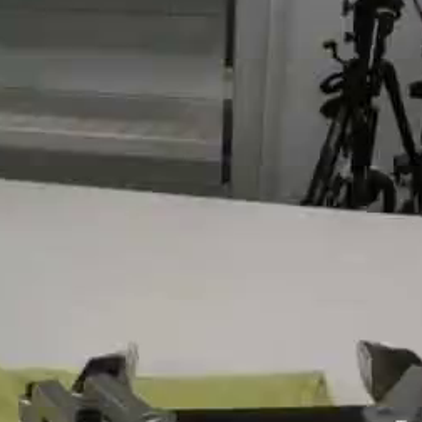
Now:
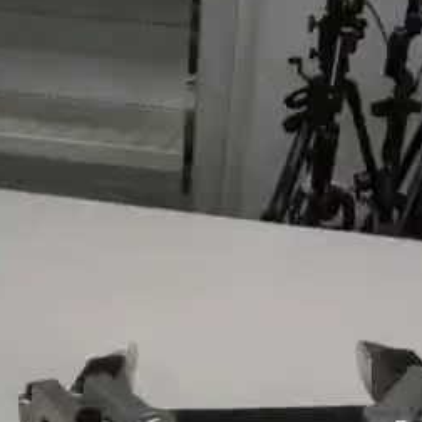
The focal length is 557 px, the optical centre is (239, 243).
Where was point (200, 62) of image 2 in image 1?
[235, 53]
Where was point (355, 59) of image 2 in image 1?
[392, 40]
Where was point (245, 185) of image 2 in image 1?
[282, 172]
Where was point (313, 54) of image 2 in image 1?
[349, 37]
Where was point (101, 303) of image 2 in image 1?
[156, 292]
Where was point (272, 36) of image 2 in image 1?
[305, 23]
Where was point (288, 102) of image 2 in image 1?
[324, 88]
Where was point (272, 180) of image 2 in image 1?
[309, 166]
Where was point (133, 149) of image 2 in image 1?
[171, 141]
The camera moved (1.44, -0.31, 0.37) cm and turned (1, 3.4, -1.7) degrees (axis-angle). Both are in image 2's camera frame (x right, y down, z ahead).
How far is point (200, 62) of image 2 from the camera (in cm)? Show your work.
Match in image 1: (235, 53)
Lens distortion: small
With the camera's turn undone = (235, 53) rotated by (-1, -3.4, 1.7) degrees = (207, 63)
Shift in x = 207 − 200 = 7 px, too small to triangulate
Depth ≈ 91.3 cm
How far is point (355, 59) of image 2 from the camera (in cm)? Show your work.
Match in image 1: (392, 40)
Lens distortion: small
With the camera's turn undone = (392, 40) rotated by (-1, -3.4, 1.7) degrees = (362, 58)
Shift in x = 362 − 355 = 7 px, too small to triangulate
Depth ≈ 149.0 cm
